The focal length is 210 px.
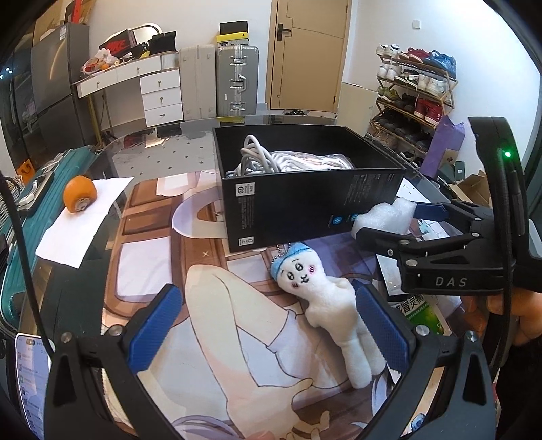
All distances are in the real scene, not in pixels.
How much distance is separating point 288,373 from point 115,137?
2.337 m

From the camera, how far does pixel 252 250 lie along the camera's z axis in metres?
0.186

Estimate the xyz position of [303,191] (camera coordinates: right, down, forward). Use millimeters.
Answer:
(25, -25, 153)

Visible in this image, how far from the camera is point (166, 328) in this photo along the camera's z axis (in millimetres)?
85

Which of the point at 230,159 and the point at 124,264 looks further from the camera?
the point at 230,159

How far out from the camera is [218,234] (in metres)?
0.197

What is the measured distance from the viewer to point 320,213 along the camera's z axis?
17.7 centimetres

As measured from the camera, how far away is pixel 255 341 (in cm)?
12.9

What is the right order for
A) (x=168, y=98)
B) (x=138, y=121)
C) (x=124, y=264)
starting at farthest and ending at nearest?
(x=138, y=121) > (x=168, y=98) > (x=124, y=264)

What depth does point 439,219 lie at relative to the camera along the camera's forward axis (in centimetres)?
16.9

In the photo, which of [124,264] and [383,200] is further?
[383,200]

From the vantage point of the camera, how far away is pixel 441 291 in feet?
0.292

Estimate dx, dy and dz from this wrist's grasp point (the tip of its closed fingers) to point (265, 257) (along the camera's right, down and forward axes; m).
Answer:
(-0.004, -0.007, 0.051)

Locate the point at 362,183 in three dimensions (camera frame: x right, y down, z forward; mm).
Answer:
(80, -36, 166)

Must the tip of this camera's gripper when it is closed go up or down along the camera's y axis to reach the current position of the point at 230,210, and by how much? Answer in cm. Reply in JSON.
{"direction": "up", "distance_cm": 4.5}

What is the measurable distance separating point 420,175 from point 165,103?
1.828 m

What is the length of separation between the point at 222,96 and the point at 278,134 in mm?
1640

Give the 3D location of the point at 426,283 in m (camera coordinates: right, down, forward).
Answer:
(0.094, 0.035, 0.095)

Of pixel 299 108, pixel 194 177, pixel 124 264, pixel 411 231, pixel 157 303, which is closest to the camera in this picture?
pixel 157 303

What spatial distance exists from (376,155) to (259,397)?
251mm

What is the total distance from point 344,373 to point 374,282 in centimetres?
8.7

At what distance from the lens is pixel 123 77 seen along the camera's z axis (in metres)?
1.035

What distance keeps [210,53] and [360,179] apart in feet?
5.732

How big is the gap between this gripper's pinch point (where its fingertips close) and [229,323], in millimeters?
47

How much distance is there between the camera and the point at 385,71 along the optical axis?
3.688 ft

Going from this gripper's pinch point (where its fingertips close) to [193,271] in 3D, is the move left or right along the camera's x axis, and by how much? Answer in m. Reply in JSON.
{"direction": "left", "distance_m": 0.064}

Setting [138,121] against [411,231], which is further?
[138,121]
